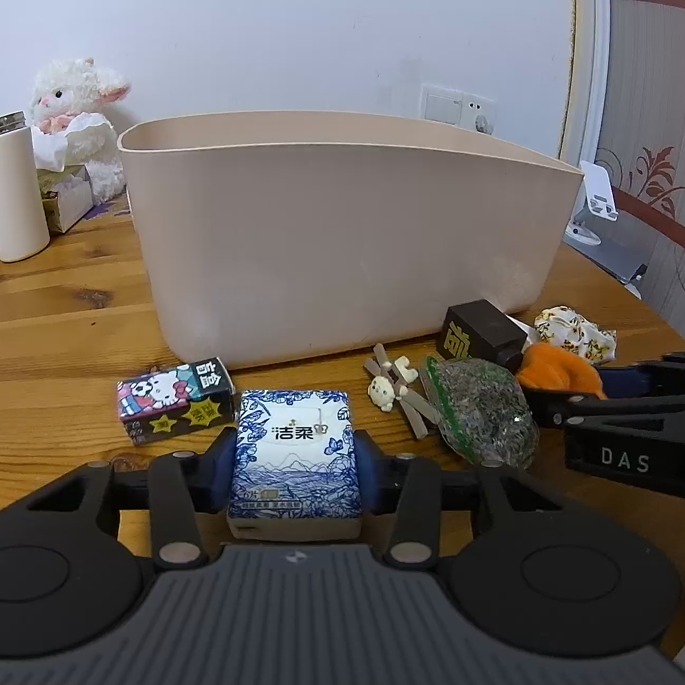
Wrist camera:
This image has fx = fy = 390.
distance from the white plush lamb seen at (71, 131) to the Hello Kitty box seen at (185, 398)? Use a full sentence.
distance from the white plush lamb seen at (71, 131) to the Hello Kitty box seen at (185, 398) is roughly 0.433 meters
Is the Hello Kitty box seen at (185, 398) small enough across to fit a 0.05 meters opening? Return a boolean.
true
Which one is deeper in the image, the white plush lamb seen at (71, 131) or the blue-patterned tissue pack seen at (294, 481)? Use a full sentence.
When the blue-patterned tissue pack seen at (294, 481) and the white plush lamb seen at (71, 131) are compared by camera distance, the farther is the white plush lamb.
